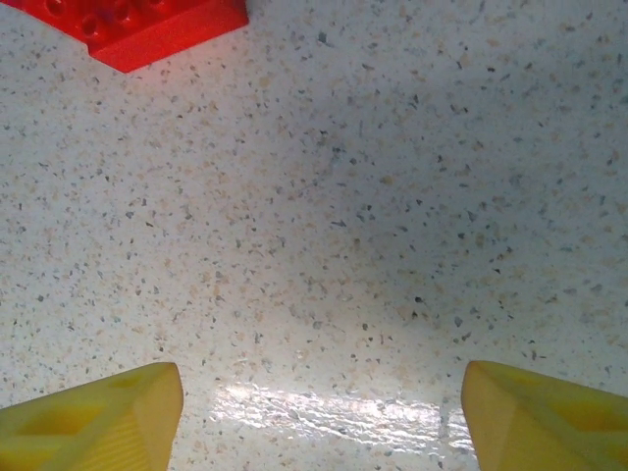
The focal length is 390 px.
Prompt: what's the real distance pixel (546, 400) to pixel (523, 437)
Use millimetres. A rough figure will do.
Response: 8 mm

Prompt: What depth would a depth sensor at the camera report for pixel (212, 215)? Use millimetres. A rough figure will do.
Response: 157 mm

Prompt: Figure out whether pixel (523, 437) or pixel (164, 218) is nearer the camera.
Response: pixel (523, 437)

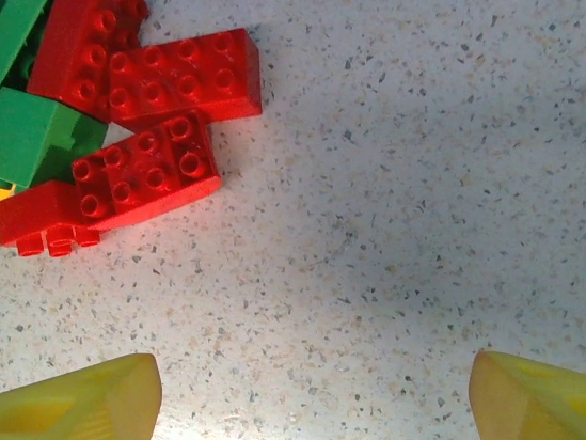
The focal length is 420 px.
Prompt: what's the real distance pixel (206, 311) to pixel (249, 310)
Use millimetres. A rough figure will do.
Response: 20 mm

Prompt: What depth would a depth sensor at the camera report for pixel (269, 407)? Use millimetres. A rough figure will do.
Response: 171 mm

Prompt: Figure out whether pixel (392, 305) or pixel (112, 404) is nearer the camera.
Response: pixel (112, 404)

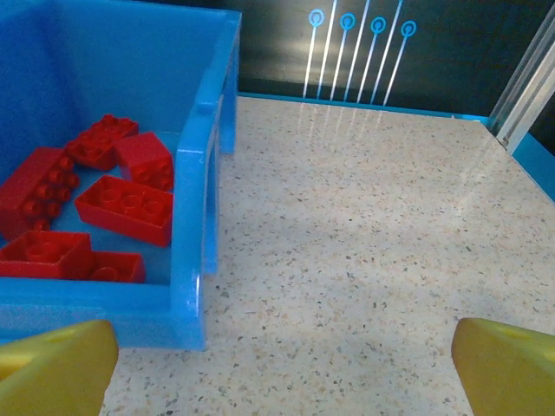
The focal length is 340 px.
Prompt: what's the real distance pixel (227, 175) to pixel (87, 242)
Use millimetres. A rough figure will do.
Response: 140 mm

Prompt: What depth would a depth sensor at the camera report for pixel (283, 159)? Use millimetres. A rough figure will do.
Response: 324 mm

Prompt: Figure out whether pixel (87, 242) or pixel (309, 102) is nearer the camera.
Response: pixel (87, 242)

